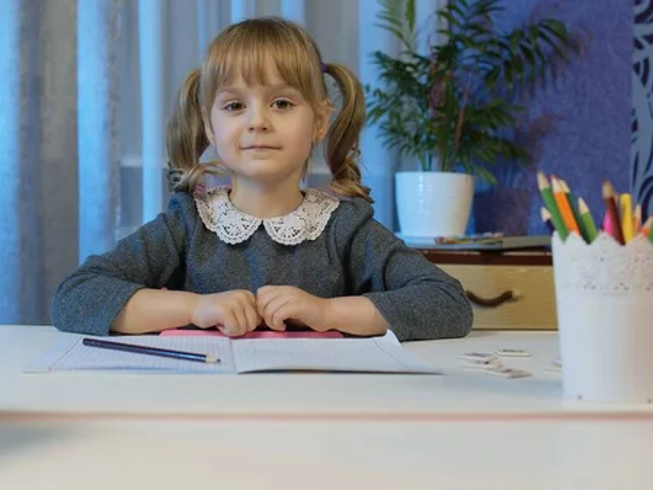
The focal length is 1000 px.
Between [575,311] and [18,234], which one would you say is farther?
[18,234]

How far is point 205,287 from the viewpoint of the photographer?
151 centimetres

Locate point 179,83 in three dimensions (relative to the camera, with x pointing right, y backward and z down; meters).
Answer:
(-0.40, -2.71, -0.44)

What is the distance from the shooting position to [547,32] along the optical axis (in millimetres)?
2886

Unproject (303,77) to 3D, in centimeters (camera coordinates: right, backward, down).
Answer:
(-3, -147, -25)

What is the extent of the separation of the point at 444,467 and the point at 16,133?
2.05 m

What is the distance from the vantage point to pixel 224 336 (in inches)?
45.5

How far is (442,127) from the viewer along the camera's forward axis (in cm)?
272

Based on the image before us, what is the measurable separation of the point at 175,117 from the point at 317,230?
32cm

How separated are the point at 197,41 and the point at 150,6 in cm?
15

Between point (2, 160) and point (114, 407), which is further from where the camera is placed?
point (2, 160)

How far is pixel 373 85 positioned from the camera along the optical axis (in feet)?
9.51

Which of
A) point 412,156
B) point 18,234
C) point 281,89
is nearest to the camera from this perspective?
point 281,89

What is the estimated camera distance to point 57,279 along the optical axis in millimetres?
2522

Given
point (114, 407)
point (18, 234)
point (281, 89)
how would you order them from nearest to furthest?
point (114, 407)
point (281, 89)
point (18, 234)

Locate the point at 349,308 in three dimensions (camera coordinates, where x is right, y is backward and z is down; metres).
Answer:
(0.03, -1.24, 0.08)

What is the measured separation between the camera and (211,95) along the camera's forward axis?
149cm

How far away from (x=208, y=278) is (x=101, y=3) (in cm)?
131

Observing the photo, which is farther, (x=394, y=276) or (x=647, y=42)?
(x=647, y=42)

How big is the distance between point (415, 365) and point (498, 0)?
2.15 m

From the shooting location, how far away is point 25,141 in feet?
8.00

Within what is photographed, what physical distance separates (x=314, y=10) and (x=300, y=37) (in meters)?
1.42

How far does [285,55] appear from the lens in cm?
146
